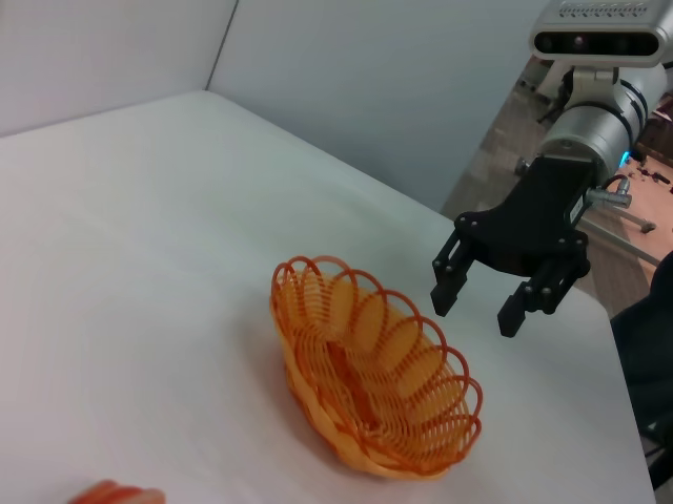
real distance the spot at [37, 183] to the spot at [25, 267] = 11.0 centimetres
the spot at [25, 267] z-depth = 40.0 centimetres
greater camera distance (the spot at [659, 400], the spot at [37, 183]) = the spot at [659, 400]
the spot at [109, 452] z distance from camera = 31.4 centimetres
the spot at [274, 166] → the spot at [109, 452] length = 44.6 centimetres
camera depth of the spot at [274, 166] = 71.3 centimetres
